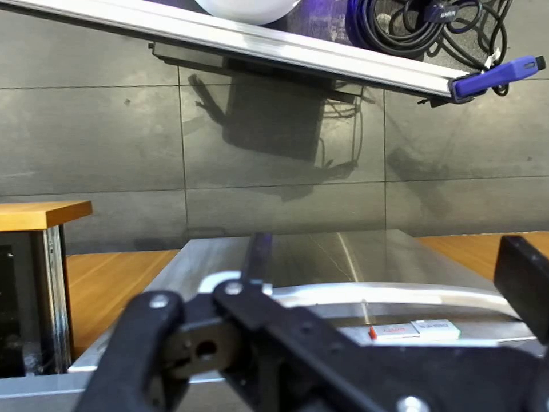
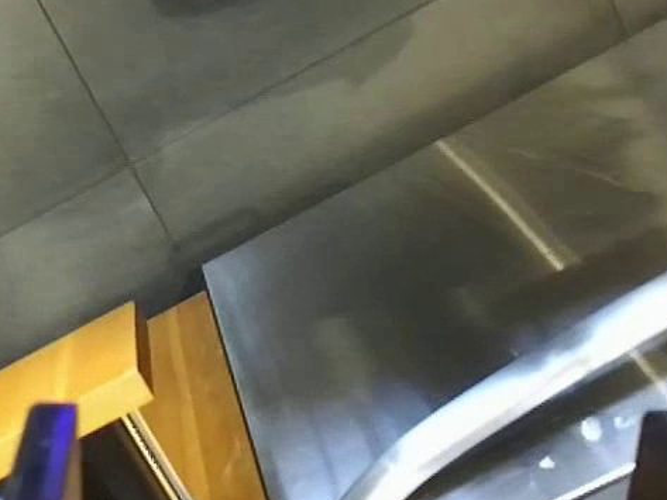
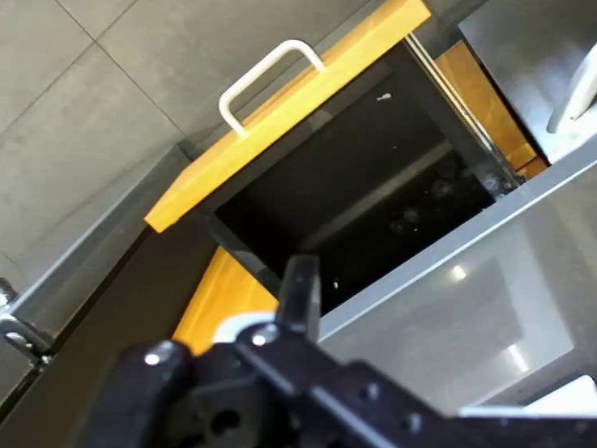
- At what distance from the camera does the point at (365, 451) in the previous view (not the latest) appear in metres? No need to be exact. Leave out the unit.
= 0.7
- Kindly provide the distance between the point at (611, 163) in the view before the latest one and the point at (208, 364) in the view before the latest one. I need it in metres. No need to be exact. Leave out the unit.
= 0.4
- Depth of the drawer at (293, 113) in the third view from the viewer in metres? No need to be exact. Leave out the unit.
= 0.5
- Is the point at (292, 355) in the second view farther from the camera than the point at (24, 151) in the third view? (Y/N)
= N.
